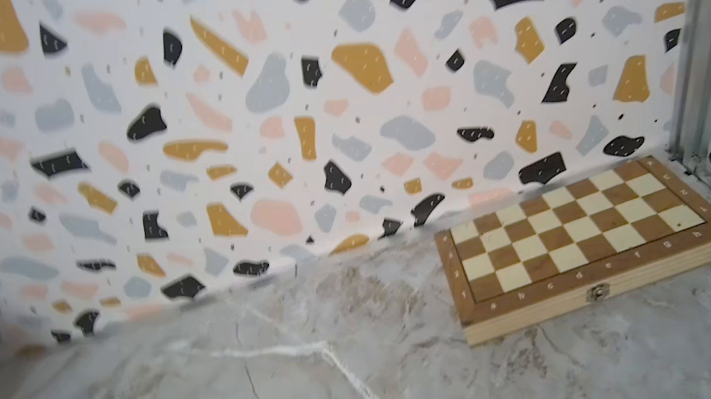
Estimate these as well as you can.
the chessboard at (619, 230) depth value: 35.7 centimetres.
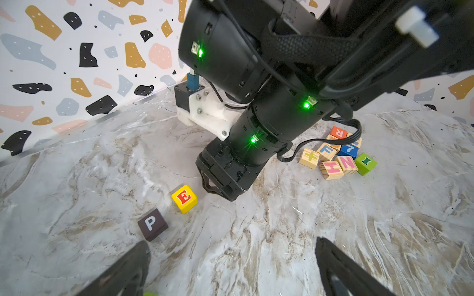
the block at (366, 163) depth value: 30.7 centimetres.
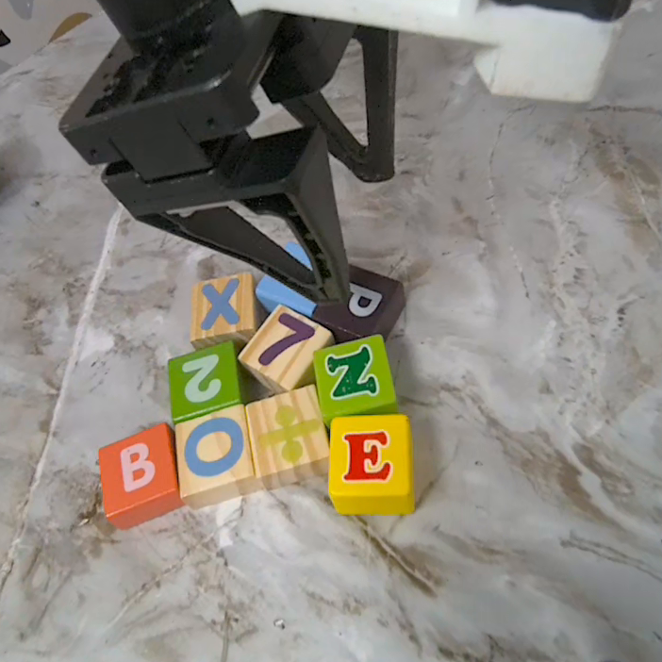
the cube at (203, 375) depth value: 26.2 centimetres.
